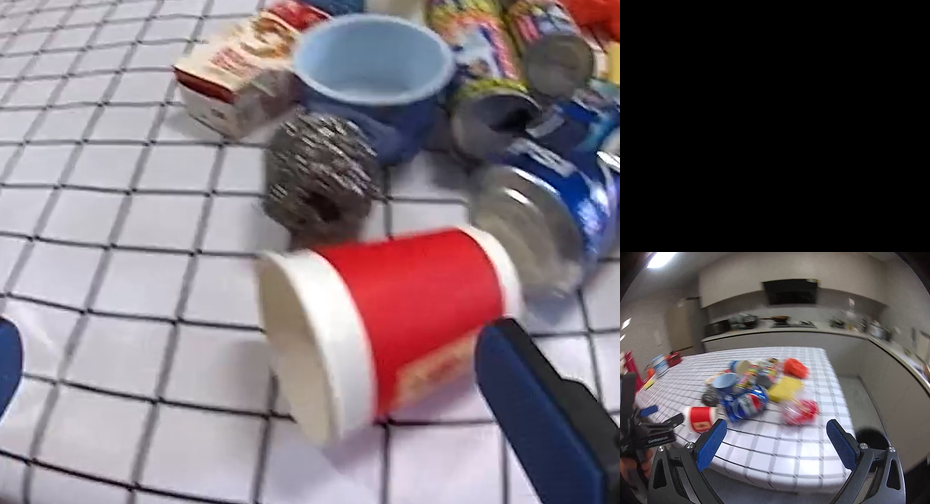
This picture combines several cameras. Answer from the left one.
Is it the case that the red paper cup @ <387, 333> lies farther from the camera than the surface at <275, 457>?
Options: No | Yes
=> No
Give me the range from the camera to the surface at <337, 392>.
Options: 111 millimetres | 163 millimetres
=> 163 millimetres
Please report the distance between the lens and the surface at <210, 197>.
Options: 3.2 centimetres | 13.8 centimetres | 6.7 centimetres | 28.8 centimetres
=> 28.8 centimetres
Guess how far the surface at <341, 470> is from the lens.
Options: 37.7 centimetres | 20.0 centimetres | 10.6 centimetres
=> 20.0 centimetres
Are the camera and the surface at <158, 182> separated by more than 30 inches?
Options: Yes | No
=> No
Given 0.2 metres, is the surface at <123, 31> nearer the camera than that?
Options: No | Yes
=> No
